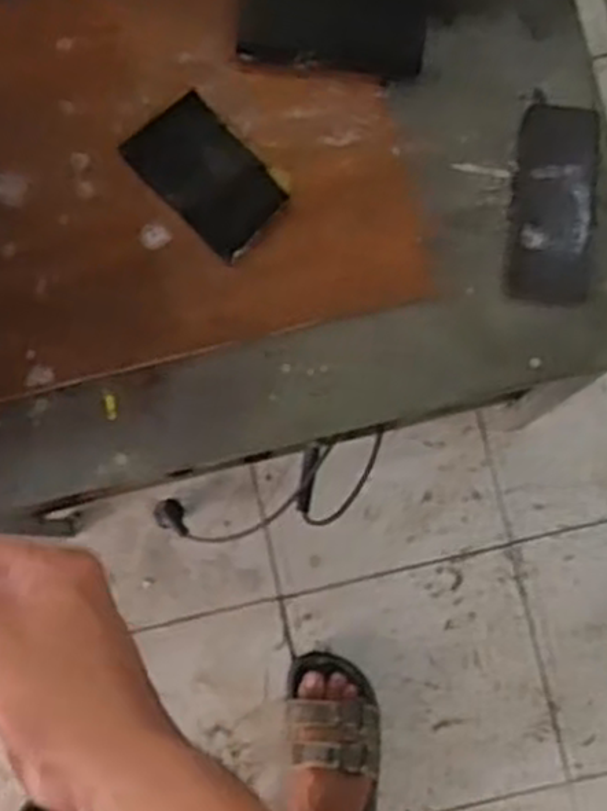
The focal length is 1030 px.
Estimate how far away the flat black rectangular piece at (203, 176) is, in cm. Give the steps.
Edges: (152, 118), (259, 232)
Actual size ≈ 11.1 cm
Size in pixels = √((259 - 152)² + (232 - 118)²) = 156 px
Depth = focal length × actual size / size in pixels = 1030 × 11.1 / 156 = 73.3 cm
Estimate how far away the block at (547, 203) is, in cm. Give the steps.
Edges: (559, 105), (545, 304)
Actual size ≈ 14.1 cm
Size in pixels = √((559 - 545)² + (304 - 105)²) = 199 px
Depth = focal length × actual size / size in pixels = 1030 × 14.1 / 199 = 73.0 cm
